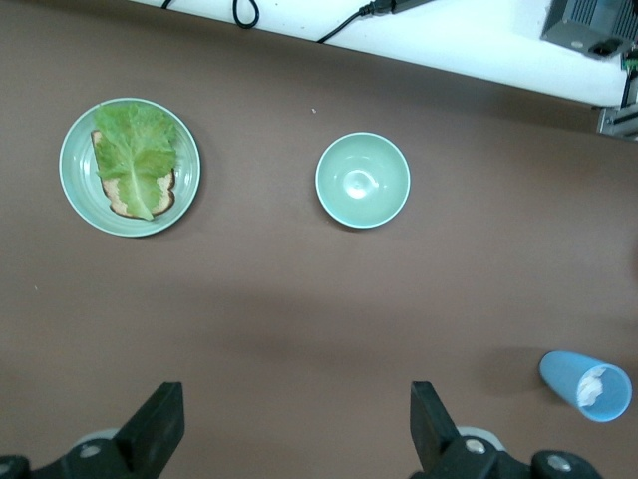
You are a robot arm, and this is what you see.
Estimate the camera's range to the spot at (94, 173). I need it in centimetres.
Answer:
Approx. 56.4 centimetres.
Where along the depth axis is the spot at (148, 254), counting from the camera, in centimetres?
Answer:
Approx. 58.4 centimetres.
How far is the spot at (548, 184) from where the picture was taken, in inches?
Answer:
Approx. 24.3 inches.
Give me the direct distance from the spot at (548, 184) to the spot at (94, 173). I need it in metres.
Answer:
Approx. 0.702 metres.
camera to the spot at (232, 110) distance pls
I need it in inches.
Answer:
Approx. 23.0 inches.
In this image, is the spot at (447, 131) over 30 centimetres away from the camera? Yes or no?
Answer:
Yes.
